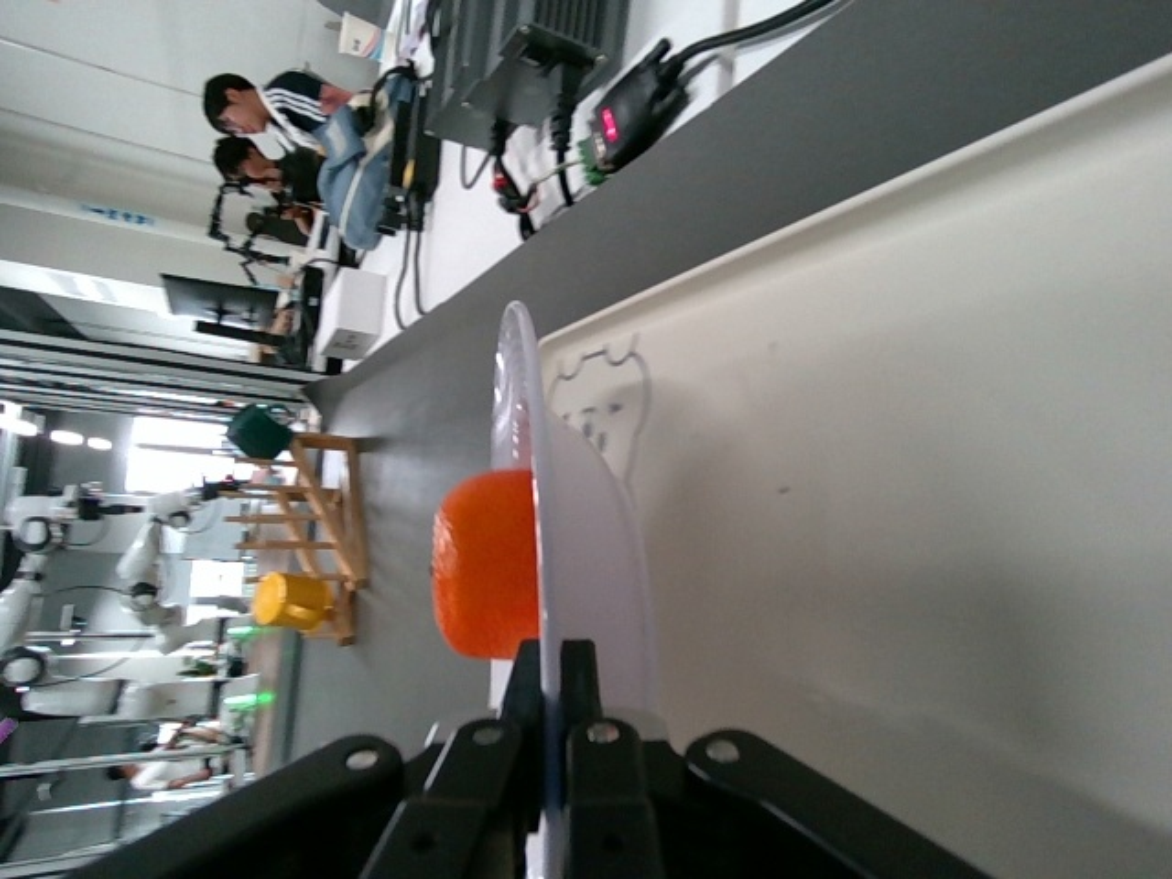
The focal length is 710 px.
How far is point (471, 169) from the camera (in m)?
0.667
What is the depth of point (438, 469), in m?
0.613
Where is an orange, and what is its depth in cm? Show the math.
Position in the image: (482, 541)
Edge pixels: (485, 473), (485, 656)
Apparent size = 656 - 473 = 183 px
True size ≈ 5.5 cm
Distance from the camera = focal length * true size / apparent size = 710 * 5.5 / 183 = 21.3 cm
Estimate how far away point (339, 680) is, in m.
0.932
